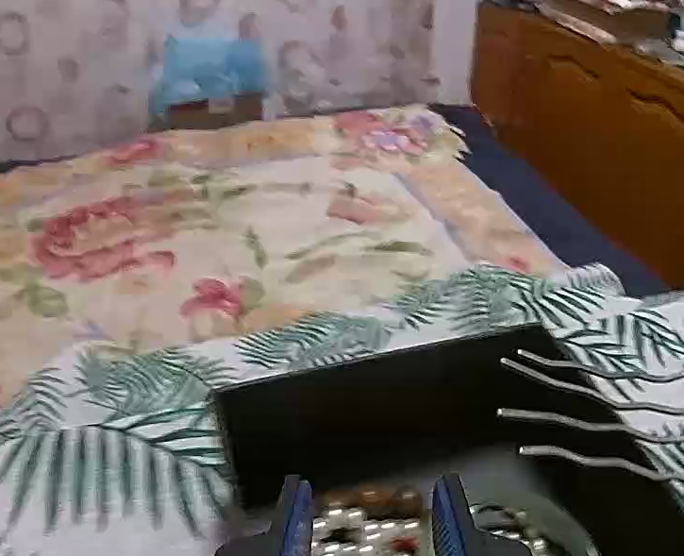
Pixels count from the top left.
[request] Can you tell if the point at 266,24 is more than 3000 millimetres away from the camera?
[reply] no
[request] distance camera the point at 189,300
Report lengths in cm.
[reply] about 79 centimetres
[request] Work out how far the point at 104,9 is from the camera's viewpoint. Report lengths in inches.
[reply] about 63 inches
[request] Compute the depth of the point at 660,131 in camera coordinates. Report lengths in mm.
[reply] about 1321 millimetres
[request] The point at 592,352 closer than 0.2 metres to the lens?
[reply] no
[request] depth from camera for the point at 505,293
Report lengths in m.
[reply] about 0.57 metres
